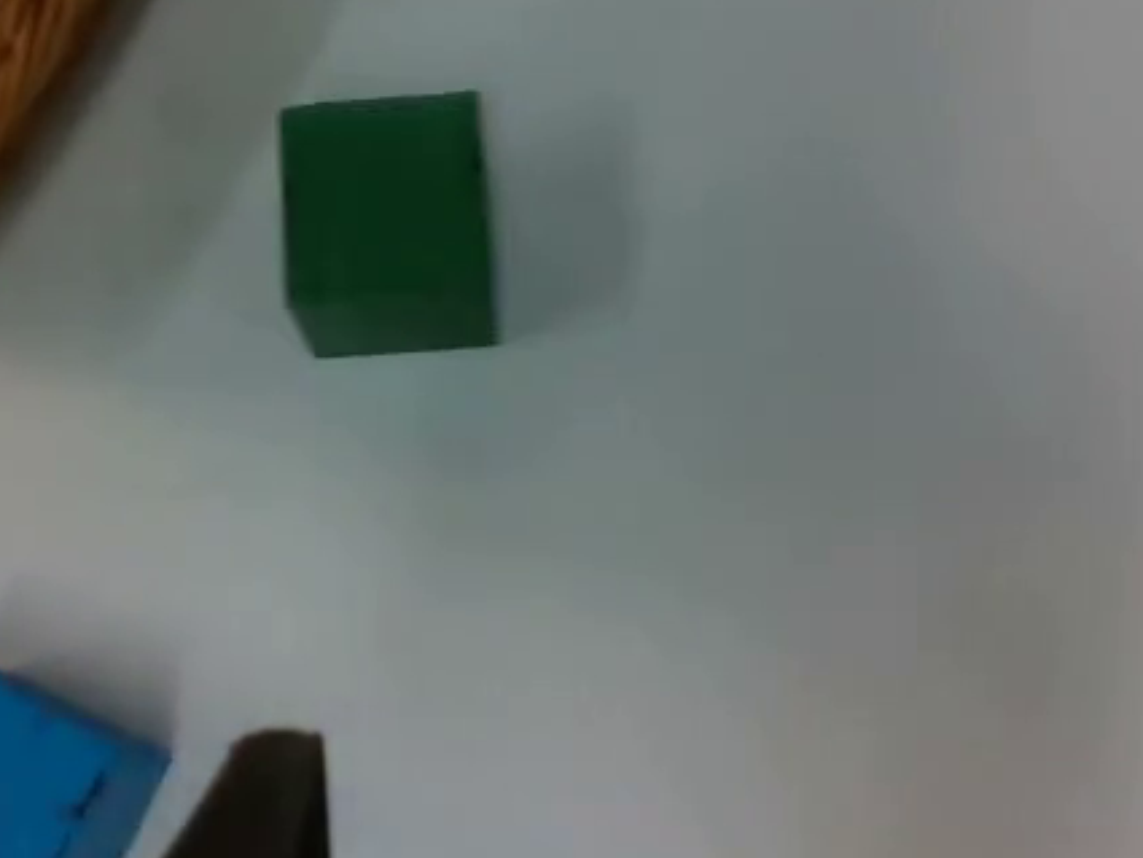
<question>What distance separates the green cube at <388, 227> from the camera?</question>
<answer>38cm.</answer>
<question>Estimate the camera's range to the blue cube at <1, 805>.</question>
<answer>36cm.</answer>
<question>open gripper how much for the green cube at <388, 227>?</question>
<answer>5cm.</answer>
